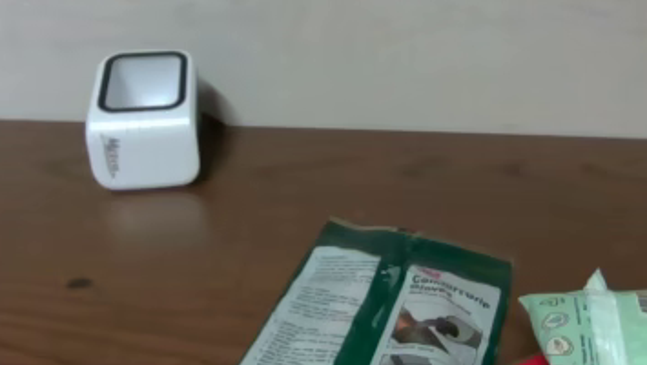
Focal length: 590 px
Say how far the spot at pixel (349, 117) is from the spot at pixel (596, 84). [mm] 243 mm
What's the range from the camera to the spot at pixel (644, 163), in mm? 534 mm
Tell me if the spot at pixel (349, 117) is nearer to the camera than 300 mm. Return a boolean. False
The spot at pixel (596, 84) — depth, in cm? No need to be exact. 55 cm
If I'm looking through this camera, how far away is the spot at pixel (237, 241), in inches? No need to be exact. 17 in
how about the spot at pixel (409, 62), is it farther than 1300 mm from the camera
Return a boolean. False
